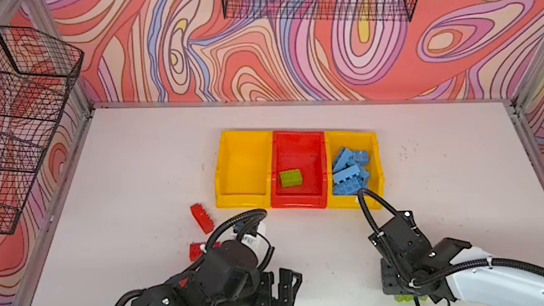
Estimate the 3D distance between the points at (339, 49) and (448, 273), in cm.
70.3
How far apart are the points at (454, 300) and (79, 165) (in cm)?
90.4
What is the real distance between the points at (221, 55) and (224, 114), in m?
0.178
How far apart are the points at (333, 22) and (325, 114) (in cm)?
27.6
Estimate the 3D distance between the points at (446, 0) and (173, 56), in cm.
68.0
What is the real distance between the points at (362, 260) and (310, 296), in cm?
13.4
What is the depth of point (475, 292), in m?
0.595
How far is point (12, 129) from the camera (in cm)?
94.9
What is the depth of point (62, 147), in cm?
117.1
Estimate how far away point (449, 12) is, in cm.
108.1
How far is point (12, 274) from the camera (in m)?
0.949
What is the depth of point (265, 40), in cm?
114.8
